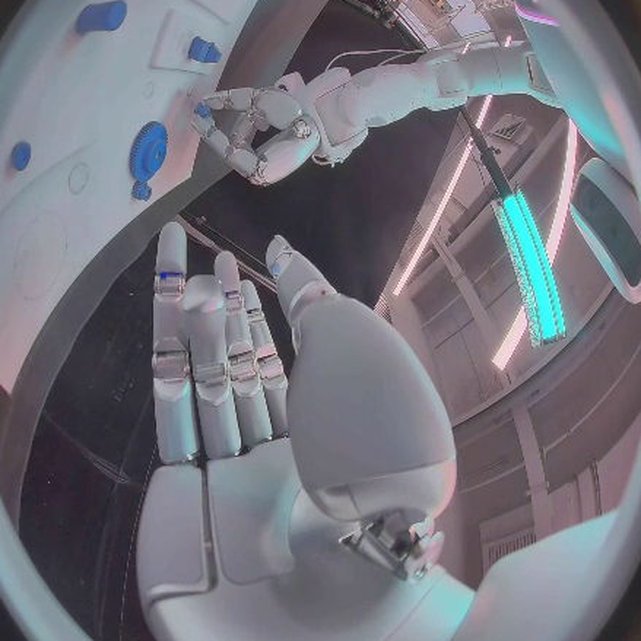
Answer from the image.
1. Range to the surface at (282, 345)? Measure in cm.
89.3 cm
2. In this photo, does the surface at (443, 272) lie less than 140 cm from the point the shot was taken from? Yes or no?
No
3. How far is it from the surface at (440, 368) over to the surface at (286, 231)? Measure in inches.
92.5 in
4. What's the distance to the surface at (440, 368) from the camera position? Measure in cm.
229.8 cm
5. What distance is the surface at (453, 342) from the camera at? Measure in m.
2.264 m
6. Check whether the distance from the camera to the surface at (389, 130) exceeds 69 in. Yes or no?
No
